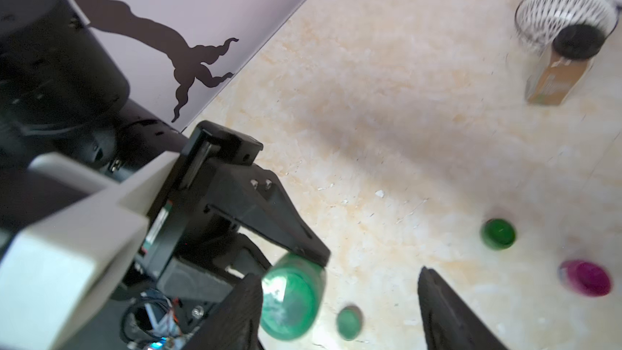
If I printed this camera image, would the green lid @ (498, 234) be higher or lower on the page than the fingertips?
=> higher
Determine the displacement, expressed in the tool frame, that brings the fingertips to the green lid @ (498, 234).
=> 19 cm to the right, 13 cm down, 15 cm forward
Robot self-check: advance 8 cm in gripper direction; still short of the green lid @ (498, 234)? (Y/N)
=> Y
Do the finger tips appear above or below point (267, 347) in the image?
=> above
